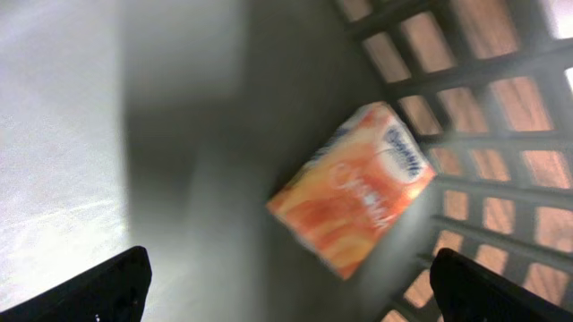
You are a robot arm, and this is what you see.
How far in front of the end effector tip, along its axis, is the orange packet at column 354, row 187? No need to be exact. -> 5 cm in the pointing direction.
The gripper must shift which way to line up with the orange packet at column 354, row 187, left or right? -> From what I can see, right.
